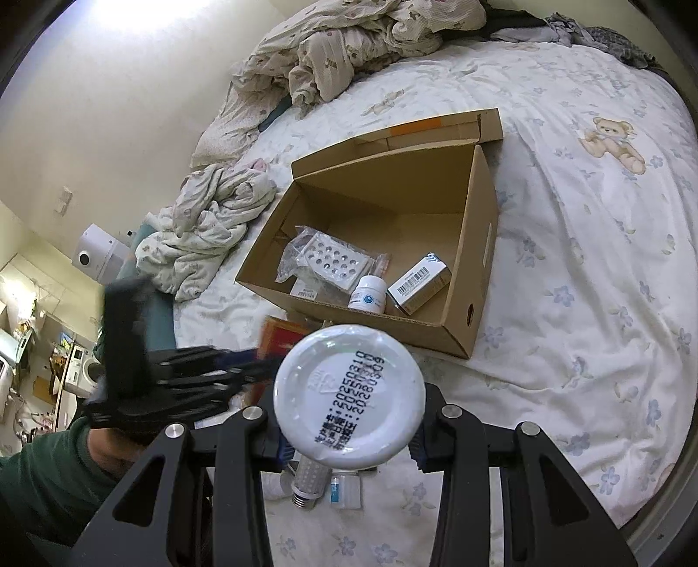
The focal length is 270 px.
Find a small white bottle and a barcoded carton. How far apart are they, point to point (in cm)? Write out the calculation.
Small white bottle: pixel (369, 295), depth ≈ 27.4 cm
Barcoded carton: pixel (419, 279), depth ≈ 26.5 cm
Gap across the image ≈ 5.3 cm
Depth gap = 27.4 - 26.5 = 0.9 cm
Total distance = sqrt(gap across the image^2 + depth gap^2) = sqrt(5.3^2 + 0.9^2) = 5.4 cm
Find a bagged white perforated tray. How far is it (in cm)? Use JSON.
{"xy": [332, 262], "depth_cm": 34.0}
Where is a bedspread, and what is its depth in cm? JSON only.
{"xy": [567, 244], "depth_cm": 19.6}
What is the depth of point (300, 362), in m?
0.08
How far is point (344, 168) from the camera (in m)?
0.32
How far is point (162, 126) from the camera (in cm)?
104.8
